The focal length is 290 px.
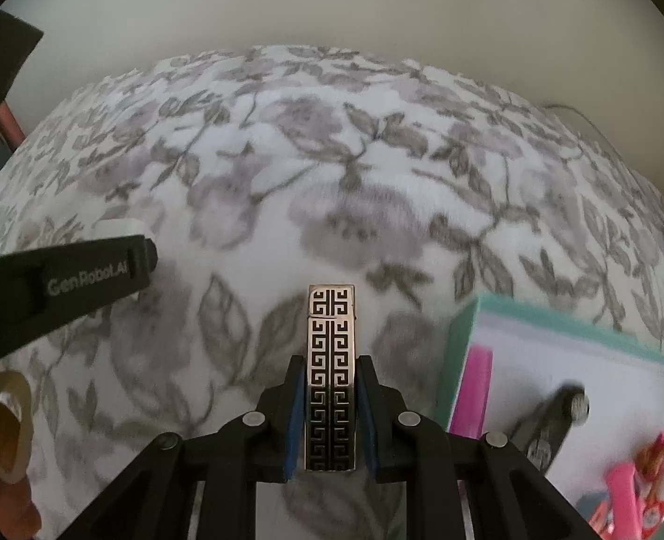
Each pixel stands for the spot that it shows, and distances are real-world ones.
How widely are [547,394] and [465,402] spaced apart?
5.8 centimetres

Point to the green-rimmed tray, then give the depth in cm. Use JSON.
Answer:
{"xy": [463, 334], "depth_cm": 10.9}

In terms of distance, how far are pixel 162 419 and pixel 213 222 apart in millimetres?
116

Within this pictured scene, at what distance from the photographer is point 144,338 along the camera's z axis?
0.426 ft

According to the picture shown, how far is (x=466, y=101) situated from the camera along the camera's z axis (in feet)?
0.786

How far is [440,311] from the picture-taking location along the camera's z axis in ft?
0.452

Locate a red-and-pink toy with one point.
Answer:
[655,460]

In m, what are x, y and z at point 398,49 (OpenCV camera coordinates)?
(0.090, -0.298, 0.297)

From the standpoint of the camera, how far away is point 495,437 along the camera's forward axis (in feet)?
0.197

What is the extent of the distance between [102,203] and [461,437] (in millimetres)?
272

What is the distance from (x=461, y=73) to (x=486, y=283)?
301 mm

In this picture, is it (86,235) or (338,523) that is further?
(86,235)

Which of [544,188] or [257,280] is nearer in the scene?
[257,280]

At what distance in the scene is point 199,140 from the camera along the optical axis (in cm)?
19.7

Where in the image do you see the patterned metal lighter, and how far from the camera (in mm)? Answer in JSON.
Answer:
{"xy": [330, 381], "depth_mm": 102}

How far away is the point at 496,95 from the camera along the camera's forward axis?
0.846 feet

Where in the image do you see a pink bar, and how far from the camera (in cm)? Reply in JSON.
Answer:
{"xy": [475, 390], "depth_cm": 10.8}

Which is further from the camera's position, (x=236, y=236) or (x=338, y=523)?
(x=236, y=236)

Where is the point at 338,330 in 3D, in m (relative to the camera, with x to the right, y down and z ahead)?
(0.003, 0.024, 0.113)

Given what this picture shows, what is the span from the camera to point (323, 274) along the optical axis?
147 millimetres

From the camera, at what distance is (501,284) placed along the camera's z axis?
0.474 ft
